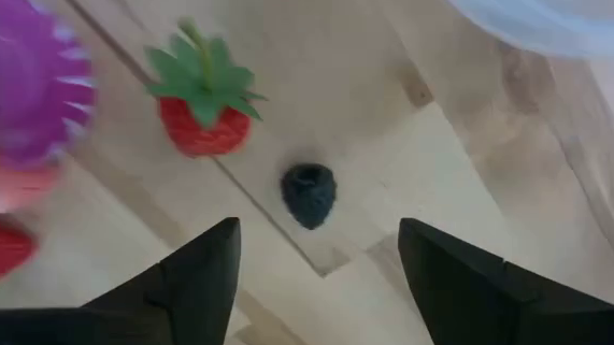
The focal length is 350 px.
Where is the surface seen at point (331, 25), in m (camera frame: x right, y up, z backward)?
(0.009, 0.054, -0.130)

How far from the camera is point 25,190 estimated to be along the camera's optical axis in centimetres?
12.4

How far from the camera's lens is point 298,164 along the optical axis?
0.149m

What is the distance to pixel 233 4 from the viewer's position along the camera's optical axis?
0.124m

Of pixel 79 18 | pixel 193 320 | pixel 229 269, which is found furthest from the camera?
pixel 79 18

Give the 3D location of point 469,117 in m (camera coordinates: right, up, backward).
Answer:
(0.068, 0.023, -0.148)

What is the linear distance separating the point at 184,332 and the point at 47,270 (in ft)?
0.456

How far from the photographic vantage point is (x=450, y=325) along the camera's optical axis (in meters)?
0.082

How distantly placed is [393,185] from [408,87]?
43 mm

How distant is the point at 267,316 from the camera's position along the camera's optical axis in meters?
0.180

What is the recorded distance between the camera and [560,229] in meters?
0.175

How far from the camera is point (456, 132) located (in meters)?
0.150

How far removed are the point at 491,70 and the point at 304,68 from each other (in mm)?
75

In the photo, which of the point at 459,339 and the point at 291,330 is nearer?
the point at 459,339

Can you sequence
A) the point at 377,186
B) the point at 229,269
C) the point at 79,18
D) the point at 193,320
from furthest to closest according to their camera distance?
the point at 377,186, the point at 79,18, the point at 229,269, the point at 193,320

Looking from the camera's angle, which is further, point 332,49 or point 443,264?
point 332,49

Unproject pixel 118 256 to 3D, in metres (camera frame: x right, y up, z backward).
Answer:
(-0.087, -0.039, -0.158)

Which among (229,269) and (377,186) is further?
(377,186)

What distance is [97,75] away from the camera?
0.421ft

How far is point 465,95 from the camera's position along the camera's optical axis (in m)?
0.144

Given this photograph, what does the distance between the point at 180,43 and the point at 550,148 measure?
0.527 ft

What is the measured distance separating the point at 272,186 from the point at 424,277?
0.257ft

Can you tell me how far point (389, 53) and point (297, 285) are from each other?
4.52 inches
